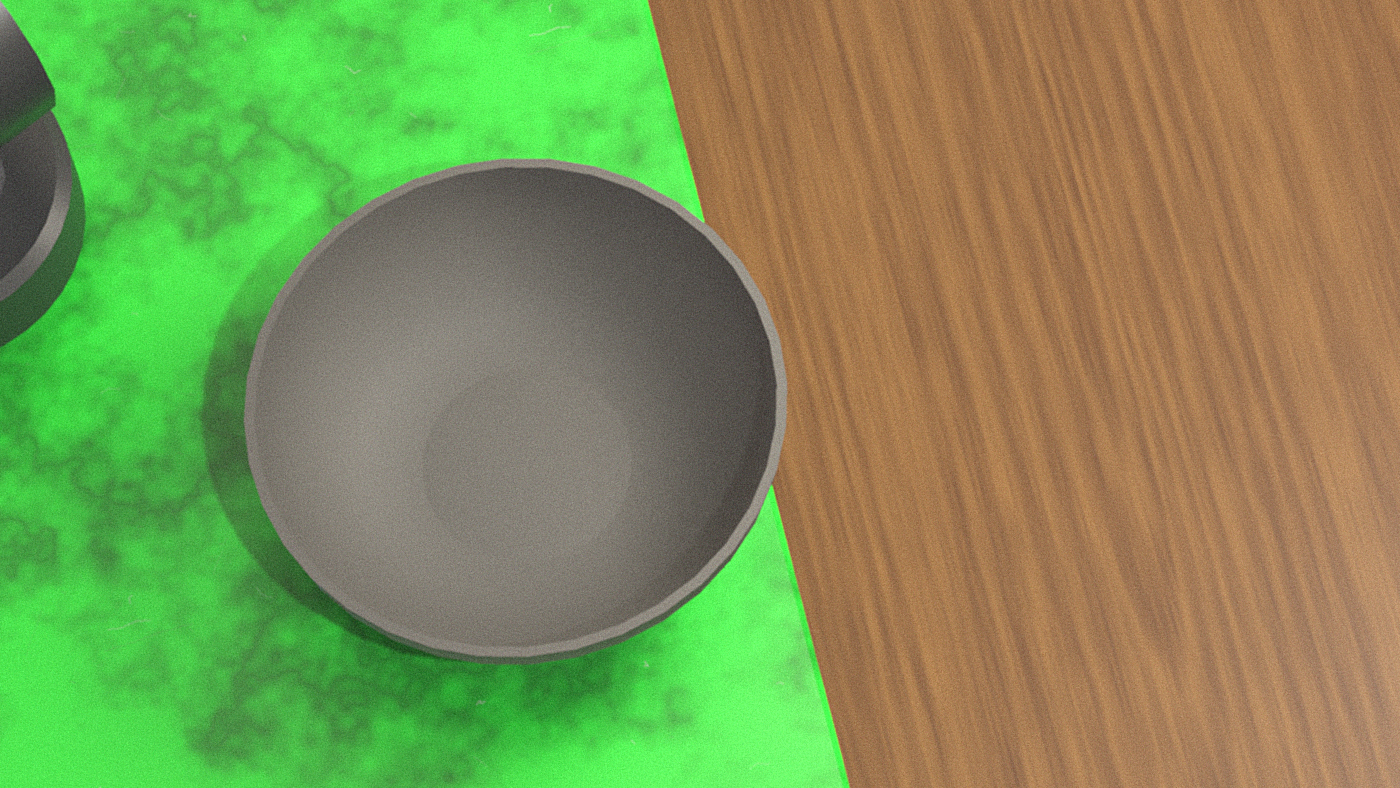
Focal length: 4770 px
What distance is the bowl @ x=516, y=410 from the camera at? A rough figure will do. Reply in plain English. Close to 146 centimetres.
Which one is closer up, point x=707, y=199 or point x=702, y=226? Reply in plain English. It looks like point x=702, y=226 is nearer.
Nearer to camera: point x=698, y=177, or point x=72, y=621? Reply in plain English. Point x=72, y=621 is the nearer one.
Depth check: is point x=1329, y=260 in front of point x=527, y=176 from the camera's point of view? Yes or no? No
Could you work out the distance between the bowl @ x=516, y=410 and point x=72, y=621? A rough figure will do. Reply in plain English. 15 centimetres
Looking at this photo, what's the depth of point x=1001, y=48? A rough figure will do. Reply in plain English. 248 centimetres or so.
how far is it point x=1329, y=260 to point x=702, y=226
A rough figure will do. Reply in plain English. It comes to 105 centimetres.
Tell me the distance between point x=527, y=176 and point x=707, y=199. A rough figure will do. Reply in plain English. Looks like 102 centimetres.
